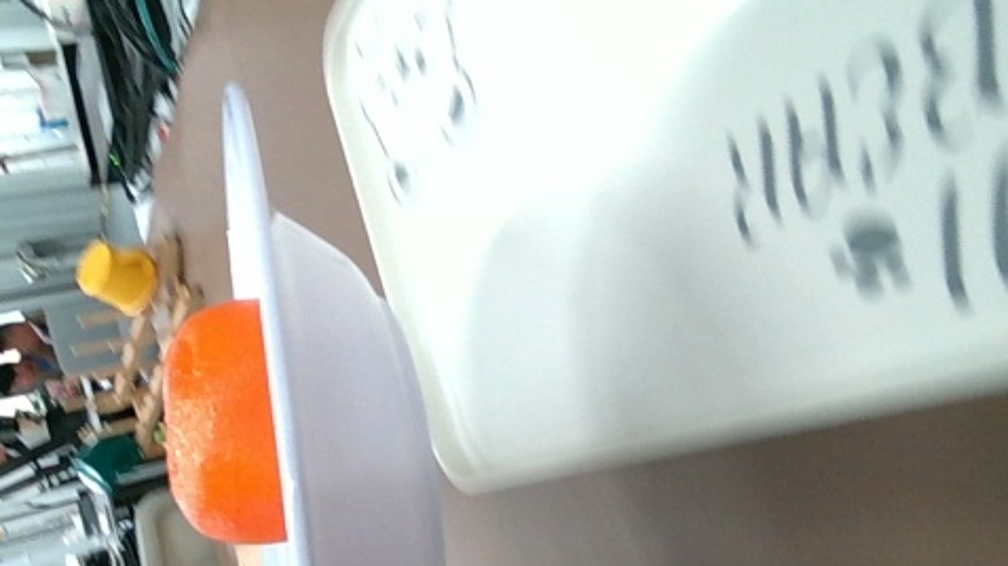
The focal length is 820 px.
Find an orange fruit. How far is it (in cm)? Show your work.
Location: (218, 412)
Edge pixels: (203, 310), (231, 541)
Apparent size = √((231 - 203)² + (541 - 310)²) = 233 px
Physical size ≈ 6.4 cm
Distance from the camera = focal length · physical size / apparent size = 820 · 6.4 / 233 = 22.5 cm
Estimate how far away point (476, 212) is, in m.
0.38
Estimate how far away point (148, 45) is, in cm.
87.8
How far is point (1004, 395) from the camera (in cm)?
19.3
